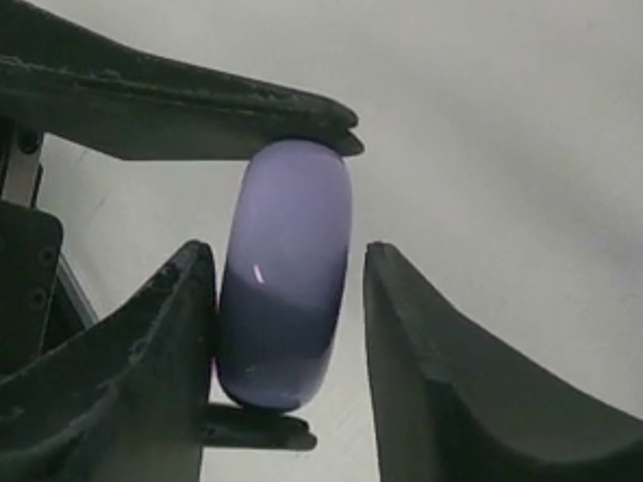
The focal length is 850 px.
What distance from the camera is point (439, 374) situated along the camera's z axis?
0.293 feet

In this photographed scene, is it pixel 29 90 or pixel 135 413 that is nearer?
pixel 135 413

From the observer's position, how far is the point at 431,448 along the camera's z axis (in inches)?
2.81

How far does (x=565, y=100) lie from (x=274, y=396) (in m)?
0.271

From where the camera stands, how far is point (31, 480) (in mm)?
44

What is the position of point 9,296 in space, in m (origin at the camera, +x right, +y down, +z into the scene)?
(-0.070, 0.012, 0.188)

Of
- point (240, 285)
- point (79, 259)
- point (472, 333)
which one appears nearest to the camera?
point (472, 333)

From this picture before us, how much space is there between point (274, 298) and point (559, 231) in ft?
0.840

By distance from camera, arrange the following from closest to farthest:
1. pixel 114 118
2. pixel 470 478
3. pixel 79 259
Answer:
pixel 470 478
pixel 114 118
pixel 79 259

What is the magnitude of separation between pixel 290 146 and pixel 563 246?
0.800ft

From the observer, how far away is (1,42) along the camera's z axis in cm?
14.6

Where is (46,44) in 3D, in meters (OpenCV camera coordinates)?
(-0.049, -0.035, 0.147)

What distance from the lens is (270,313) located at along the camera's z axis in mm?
134

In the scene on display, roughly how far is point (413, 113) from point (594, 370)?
14.6cm

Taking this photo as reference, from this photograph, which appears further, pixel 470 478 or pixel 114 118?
pixel 114 118

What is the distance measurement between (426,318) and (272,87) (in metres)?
0.064

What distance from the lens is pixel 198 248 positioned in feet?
0.465

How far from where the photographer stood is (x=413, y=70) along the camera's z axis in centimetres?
41.7

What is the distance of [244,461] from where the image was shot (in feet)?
1.440

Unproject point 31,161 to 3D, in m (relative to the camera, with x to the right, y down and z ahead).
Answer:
(-0.070, -0.019, 0.202)

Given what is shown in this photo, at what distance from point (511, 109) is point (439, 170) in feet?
0.144

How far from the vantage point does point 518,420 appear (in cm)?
7.6

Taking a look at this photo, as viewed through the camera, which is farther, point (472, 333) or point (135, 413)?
point (472, 333)
